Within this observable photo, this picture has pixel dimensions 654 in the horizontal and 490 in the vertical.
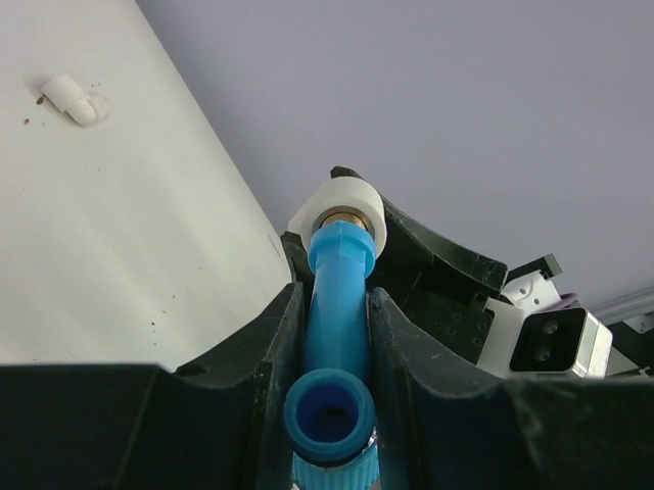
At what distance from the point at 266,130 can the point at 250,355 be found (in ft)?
2.49

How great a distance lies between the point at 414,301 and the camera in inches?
9.79

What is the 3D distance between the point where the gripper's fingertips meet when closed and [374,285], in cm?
11.3

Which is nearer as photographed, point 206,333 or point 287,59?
point 206,333

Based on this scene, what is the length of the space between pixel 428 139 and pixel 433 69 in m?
0.12

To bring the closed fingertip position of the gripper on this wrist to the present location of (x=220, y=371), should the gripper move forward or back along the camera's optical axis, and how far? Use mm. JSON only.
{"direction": "back", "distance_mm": 77}

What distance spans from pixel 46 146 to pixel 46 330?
203mm

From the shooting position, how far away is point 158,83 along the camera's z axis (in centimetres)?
65.6

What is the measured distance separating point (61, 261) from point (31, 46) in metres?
0.27

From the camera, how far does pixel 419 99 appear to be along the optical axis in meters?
0.70

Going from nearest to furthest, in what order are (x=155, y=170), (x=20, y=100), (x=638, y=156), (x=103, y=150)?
(x=20, y=100) → (x=103, y=150) → (x=155, y=170) → (x=638, y=156)

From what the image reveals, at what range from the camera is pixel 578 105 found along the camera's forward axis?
0.65 meters

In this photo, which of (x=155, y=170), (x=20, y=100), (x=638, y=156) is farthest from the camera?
(x=638, y=156)

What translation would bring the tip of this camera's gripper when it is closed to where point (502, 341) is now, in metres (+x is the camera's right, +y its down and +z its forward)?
(0.100, 0.038, 0.087)

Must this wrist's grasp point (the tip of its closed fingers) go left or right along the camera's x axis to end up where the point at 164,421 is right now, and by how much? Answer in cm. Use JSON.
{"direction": "left", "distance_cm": 1.8}

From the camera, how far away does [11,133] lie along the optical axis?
1.296 feet

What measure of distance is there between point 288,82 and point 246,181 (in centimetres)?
21.6

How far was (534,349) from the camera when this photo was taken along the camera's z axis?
221mm

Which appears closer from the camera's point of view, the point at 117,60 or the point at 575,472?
the point at 575,472

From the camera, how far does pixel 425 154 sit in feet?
2.41

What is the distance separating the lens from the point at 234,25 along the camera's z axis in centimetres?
73.4

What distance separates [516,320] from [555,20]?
0.59 metres

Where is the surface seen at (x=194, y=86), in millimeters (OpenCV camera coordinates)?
(-274, -317, 789)

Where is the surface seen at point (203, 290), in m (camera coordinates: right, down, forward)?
(-0.176, 0.061, 0.546)

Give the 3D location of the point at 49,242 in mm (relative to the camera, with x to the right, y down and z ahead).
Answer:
(-274, -3, 383)

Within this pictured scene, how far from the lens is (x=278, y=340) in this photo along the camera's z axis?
3.68 inches

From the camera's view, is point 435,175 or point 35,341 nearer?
point 35,341
